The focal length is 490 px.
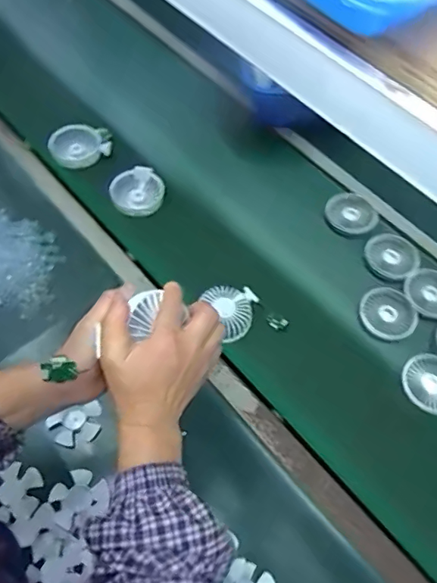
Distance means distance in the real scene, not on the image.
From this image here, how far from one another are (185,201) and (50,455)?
1.631 feet

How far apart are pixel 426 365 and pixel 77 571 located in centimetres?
56.3

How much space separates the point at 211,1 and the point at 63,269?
0.538 m

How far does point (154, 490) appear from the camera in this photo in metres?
0.376

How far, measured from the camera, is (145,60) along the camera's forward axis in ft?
3.792

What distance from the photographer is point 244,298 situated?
0.766m

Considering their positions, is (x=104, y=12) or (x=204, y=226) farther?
(x=104, y=12)

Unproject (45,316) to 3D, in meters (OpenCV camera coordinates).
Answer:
(-0.266, 0.039, 0.746)

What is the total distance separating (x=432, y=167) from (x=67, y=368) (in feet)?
1.070

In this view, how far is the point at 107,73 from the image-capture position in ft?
3.819

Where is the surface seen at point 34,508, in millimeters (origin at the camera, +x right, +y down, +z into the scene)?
(-230, 272, 603)

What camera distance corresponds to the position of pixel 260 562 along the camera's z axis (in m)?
0.597

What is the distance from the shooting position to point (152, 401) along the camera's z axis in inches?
16.31

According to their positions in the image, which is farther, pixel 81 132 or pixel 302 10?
pixel 81 132

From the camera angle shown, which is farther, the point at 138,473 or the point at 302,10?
the point at 138,473

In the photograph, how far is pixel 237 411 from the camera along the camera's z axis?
691 millimetres

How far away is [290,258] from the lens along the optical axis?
2.790 feet

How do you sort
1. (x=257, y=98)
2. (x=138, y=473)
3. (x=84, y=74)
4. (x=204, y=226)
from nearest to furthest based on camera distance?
1. (x=138, y=473)
2. (x=204, y=226)
3. (x=257, y=98)
4. (x=84, y=74)

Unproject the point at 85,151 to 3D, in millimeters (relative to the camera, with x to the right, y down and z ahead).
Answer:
(-251, -266, 926)

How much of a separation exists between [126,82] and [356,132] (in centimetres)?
98.8

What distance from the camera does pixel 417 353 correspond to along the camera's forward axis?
76.0cm

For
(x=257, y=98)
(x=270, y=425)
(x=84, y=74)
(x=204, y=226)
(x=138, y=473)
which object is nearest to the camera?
(x=138, y=473)

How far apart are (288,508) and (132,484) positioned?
314 millimetres
